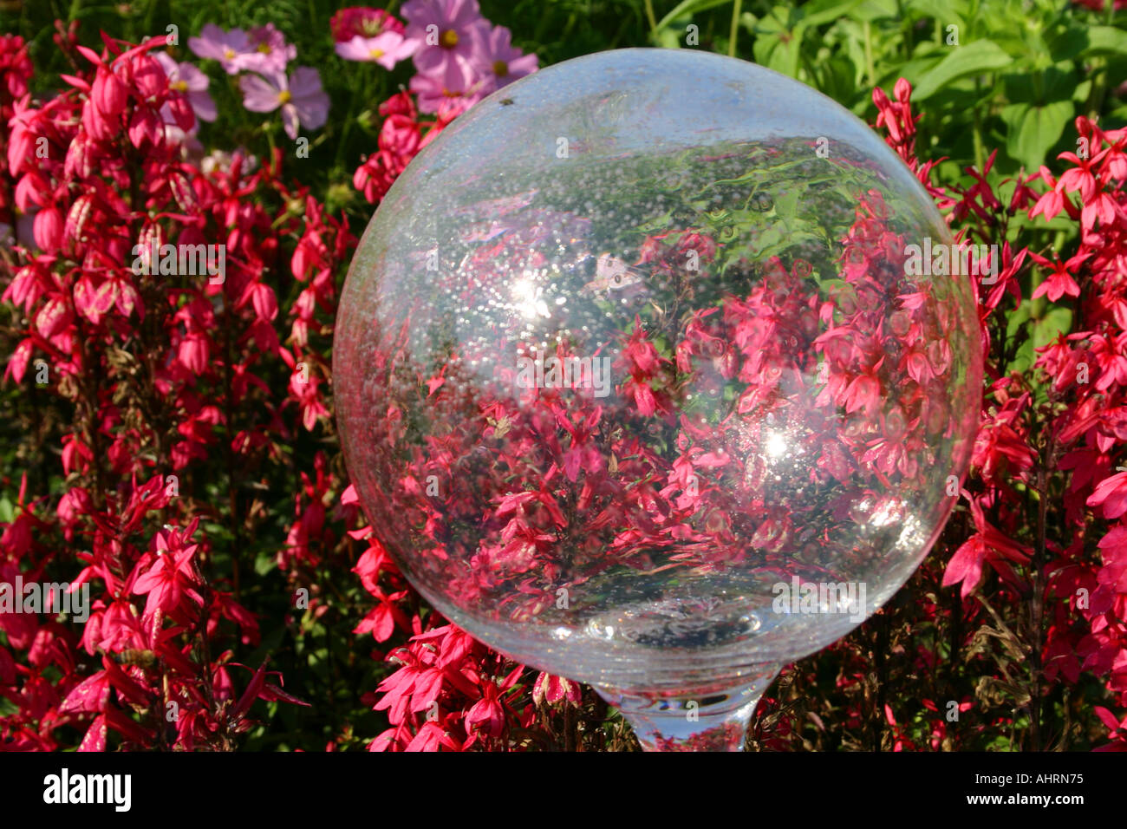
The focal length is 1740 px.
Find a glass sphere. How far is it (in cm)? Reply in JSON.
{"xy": [658, 370], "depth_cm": 49.2}
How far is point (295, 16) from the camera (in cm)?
141.5
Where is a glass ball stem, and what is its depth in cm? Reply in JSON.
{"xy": [694, 713], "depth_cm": 52.5}
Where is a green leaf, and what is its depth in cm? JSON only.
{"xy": [962, 66], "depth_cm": 91.1}
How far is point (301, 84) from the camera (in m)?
1.192
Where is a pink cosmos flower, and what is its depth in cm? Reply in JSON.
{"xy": [289, 97], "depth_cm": 118.8}
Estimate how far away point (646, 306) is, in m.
0.489
